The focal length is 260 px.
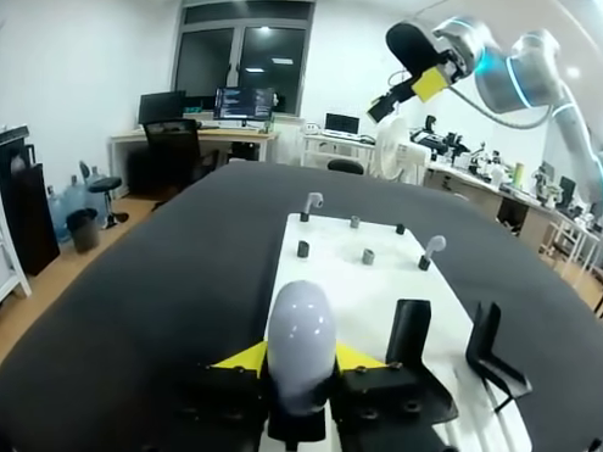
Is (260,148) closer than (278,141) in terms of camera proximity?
Yes

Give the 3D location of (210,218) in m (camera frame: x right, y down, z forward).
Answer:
(-0.111, -0.010, 0.300)

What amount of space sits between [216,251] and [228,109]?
2.425 metres

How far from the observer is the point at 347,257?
233 mm

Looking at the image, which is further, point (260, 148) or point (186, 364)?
point (260, 148)

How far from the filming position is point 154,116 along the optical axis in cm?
222.2

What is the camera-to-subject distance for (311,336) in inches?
2.89

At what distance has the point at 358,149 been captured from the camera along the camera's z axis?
2.242 m

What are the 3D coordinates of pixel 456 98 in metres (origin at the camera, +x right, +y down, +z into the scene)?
(1.745, -1.495, 2.267)

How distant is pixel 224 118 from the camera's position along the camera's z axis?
229.7cm

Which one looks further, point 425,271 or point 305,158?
point 305,158

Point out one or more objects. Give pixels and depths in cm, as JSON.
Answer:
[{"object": "pale lilac earbud case", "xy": [302, 338], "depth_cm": 7.3}, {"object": "white board", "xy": [368, 295], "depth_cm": 18.4}]

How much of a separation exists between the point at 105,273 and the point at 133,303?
0.058m

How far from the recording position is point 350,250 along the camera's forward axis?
0.247m

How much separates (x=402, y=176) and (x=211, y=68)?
8.869 feet

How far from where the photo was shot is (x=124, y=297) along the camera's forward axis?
15.3 centimetres

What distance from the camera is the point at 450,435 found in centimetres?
7.8

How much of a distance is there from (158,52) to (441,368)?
11.648ft
